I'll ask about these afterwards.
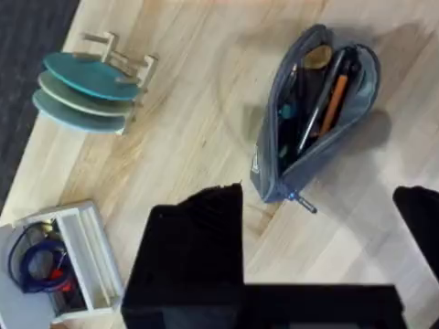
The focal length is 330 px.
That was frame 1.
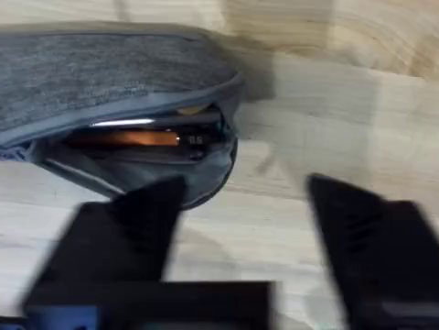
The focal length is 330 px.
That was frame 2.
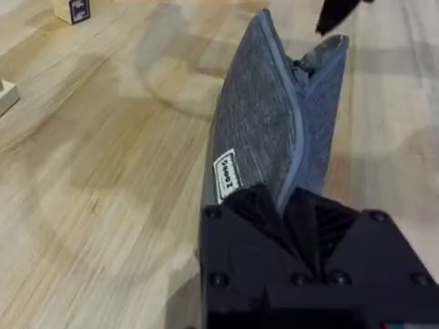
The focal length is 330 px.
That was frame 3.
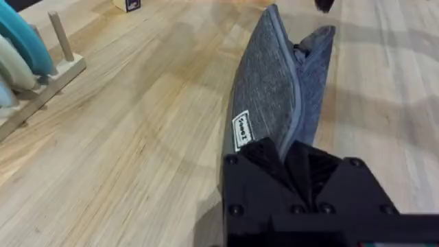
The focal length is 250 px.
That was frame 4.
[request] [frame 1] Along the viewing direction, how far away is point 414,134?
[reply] 431 mm
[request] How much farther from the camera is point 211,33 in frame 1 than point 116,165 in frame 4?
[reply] 236 mm
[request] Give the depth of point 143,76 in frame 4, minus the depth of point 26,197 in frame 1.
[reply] -291 mm
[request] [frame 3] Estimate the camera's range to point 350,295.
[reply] 90 mm
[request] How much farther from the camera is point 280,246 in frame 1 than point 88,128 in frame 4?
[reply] 255 mm
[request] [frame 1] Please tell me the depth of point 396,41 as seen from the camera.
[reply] 415 mm
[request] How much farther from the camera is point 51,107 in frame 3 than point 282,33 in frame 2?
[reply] 58 mm
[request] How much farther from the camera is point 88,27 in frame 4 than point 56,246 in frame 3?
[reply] 133 mm
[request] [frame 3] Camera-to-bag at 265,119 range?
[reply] 211 mm
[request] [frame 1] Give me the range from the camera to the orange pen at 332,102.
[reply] 411 mm
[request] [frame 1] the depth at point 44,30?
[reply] 1499 mm
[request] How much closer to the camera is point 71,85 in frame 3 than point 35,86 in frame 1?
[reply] 1245 mm
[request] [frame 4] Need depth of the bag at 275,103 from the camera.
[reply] 215 mm
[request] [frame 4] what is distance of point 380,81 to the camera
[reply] 396 mm
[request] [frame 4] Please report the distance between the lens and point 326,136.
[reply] 302 mm
